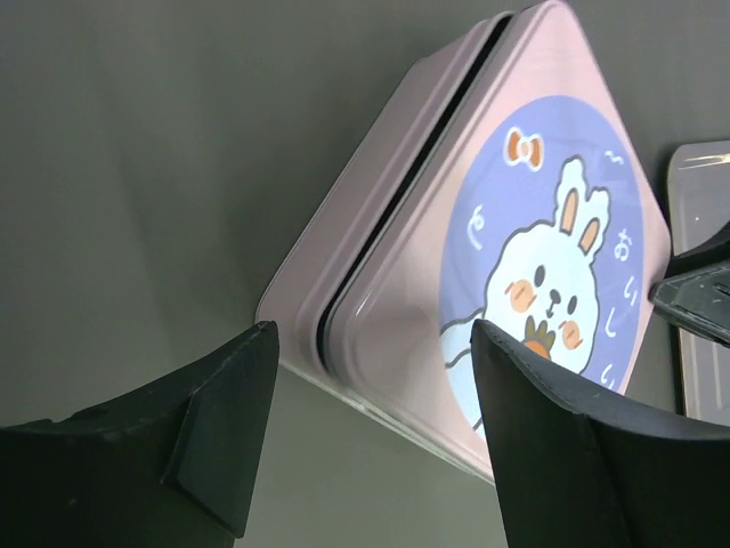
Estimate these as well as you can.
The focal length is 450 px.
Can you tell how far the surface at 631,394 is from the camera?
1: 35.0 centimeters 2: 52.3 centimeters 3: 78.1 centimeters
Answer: 1: 35.0 centimeters
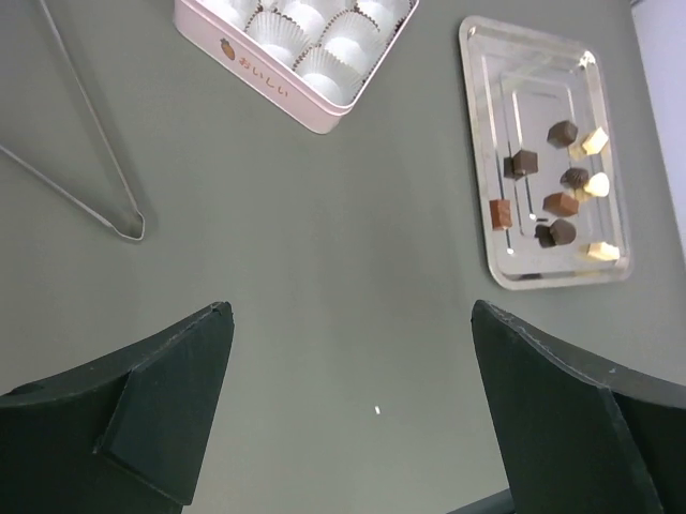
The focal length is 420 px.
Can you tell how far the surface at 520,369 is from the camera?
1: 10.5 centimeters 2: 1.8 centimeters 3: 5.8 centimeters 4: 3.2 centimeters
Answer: 1: 10.5 centimeters
